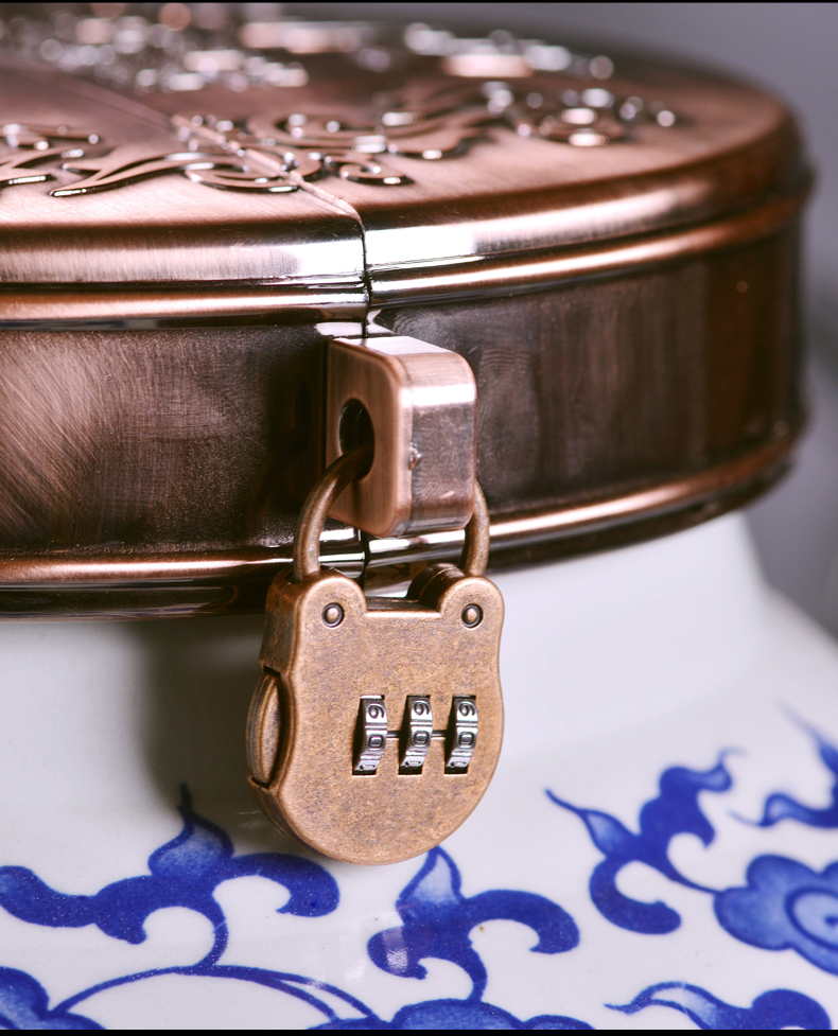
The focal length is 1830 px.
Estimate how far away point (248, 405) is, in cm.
19.2
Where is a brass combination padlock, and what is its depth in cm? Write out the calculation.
Position in the image: (374, 699)
Edges: (362, 451), (362, 861)
Size in pixels = 861 - 451 = 410 px
Real size: about 4.3 cm
Depth = focal length * real size / size in pixels = 1830 * 4.3 / 410 = 19.2 cm
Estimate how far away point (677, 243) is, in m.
0.214
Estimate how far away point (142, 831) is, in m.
0.203
